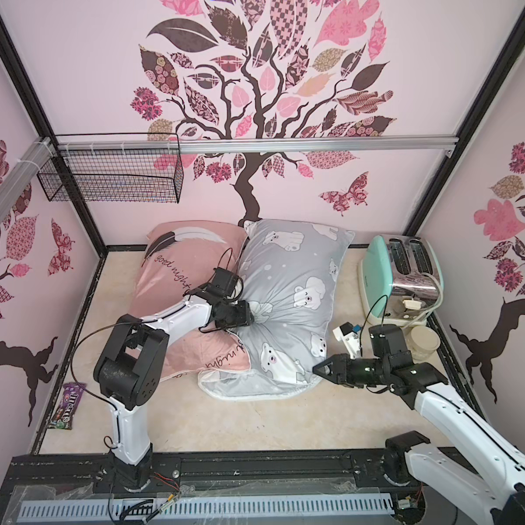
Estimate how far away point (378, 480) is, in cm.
74.0
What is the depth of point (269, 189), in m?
1.108
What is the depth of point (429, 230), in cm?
114.8
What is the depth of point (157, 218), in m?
1.278
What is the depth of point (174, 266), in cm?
98.0
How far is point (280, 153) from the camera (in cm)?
100.5
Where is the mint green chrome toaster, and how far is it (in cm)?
(404, 274), 89.5 cm
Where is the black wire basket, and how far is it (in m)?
(140, 176), 0.819 m
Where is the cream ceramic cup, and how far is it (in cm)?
(422, 336), 91.2 cm
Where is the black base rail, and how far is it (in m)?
(364, 472), 0.747 m
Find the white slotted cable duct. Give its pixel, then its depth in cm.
(173, 506), 71.3 cm
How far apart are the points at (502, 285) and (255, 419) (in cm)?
73.0
